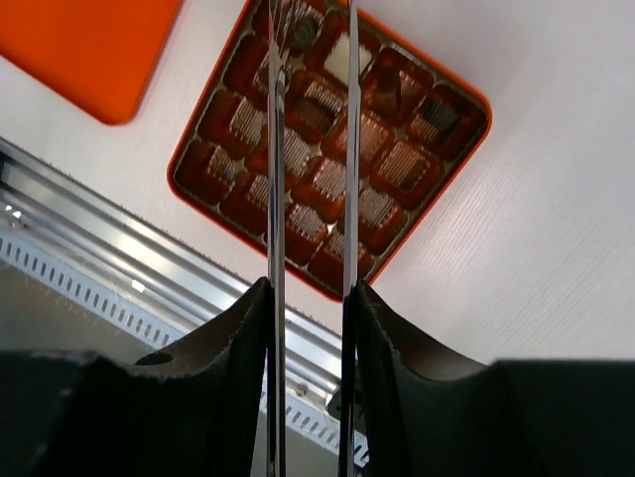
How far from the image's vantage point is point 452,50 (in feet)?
0.957

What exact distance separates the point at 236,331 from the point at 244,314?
11 millimetres

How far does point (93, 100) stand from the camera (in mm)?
352

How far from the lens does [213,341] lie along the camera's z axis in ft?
0.278

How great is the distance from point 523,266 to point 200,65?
325 mm

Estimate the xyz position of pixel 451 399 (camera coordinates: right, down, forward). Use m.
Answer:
(0.016, 0.019, 0.045)

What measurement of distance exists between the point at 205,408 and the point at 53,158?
1.382 feet

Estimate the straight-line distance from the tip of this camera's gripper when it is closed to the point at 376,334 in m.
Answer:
0.060

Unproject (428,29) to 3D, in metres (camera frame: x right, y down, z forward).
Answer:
(0.082, -0.157, 0.290)

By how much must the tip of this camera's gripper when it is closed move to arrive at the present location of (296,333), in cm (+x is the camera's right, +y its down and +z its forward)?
(-2.0, 7.8, 24.1)

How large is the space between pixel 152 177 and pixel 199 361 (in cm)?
33.7

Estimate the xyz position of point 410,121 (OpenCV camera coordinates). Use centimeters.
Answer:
(7.1, -9.0, 30.0)

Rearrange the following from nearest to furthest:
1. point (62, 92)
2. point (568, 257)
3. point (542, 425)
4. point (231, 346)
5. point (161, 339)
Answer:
point (542, 425) < point (231, 346) < point (568, 257) < point (62, 92) < point (161, 339)

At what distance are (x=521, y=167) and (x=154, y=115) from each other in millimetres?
318

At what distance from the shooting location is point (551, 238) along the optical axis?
1.052ft

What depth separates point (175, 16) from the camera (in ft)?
1.040

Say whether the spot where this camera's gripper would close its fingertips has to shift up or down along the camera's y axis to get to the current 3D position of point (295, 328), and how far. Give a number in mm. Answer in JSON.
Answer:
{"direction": "down", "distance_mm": 72}

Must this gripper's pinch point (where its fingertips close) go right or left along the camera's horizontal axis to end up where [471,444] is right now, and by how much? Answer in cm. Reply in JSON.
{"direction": "right", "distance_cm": 1.9}

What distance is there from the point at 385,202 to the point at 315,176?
63 millimetres

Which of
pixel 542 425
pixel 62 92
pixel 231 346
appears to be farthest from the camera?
pixel 62 92

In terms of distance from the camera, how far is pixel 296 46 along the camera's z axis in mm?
290

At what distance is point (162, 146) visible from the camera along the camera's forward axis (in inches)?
14.03

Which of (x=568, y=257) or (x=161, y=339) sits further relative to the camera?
(x=161, y=339)

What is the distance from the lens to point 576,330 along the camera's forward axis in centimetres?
34.0

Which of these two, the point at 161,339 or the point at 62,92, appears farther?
the point at 161,339

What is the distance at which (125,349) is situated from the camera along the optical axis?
435 mm

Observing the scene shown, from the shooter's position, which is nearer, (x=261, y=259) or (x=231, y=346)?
(x=231, y=346)
